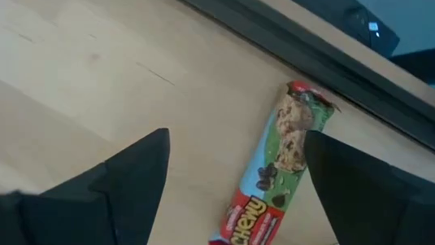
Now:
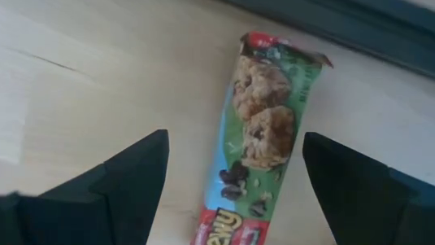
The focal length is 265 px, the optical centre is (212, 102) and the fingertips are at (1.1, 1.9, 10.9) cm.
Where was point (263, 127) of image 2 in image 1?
[292, 142]
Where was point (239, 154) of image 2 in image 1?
[273, 158]
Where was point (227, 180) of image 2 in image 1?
[262, 175]
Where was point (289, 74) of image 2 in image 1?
[313, 111]
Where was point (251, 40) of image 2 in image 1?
[294, 85]
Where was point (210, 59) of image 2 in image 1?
[262, 93]
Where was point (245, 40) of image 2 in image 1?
[289, 85]
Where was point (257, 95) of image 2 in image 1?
[293, 120]
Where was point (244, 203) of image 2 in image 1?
[270, 195]
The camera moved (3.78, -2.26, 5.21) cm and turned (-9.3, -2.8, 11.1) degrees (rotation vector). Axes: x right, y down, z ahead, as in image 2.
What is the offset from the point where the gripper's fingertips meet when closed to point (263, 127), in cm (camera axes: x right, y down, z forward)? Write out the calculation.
Same point in image 1: (292, 142)
Lens distortion: small
Corrected for the turn = (292, 142) rotated by (9.3, 2.8, -11.1) degrees = (308, 82)
Shift in x = 308 - 263 = 45 px
Pixels from centre = 308 - 212 = 96 px
Depth = (focal length × move right - pixels from centre × move ahead) / shift = (265 × 3.78 - 96 × 5.21) / 45 = (1001.7 - 500.16) / 45 = 501.54 / 45 = 11.1 cm
Right of the camera = (x - centre x) × depth / focal length = (263 - 212) × 11.1 / 265 = 2.1 cm
Down from the camera = (y - centre y) × depth / focal length = (127 - 102) × 11.1 / 265 = 1.0 cm
From the fingertips = (right, down, depth) - fingertips = (2.1, 1.0, 11.1) - (1.1, 1.9, 10.9) = (1.0, -0.9, 0.2) cm
Between the fingers? yes
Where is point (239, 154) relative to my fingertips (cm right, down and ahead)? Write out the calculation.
Same point in image 1: (273, 158)
Lens distortion: small
Corrected for the turn = (273, 158) rotated by (9.3, 2.8, -11.1) degrees = (291, 101)
Shift in y = 101 - 154 = -53 px
Pixels from centre = 101 - 102 = -1 px
Depth = (focal length × move down - pixels from centre × move ahead) / shift = (265 × (-2.26) - (-1) × 5.21) / (-53) = (-598.9 - (-5.21)) / (-53) = -593.69 / (-53) = 11.2 cm
Right of the camera = (x - centre x) × depth / focal length = (239 - 212) × 11.2 / 265 = 1.1 cm
Down from the camera = (y - centre y) × depth / focal length = (154 - 102) × 11.2 / 265 = 2.2 cm
From the fingertips = (right, down, depth) - fingertips = (1.1, 2.2, 11.2) - (1.1, 1.9, 10.9) = (0.0, 0.3, 0.3) cm
Between the fingers? yes
